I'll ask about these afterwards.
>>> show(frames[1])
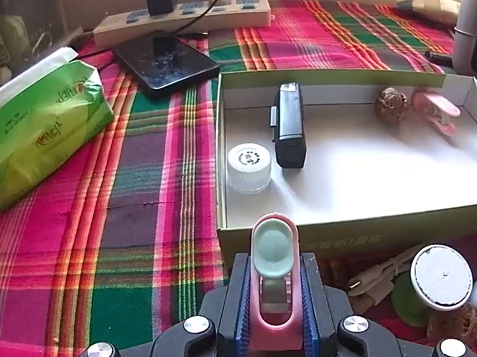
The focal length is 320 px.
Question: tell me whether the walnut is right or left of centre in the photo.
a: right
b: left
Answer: a

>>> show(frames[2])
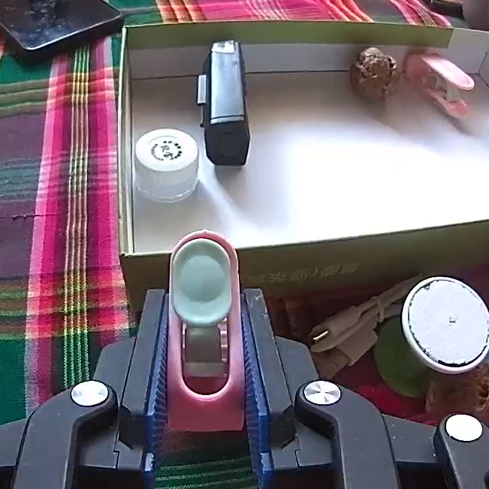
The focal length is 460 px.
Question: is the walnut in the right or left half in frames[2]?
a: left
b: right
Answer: b

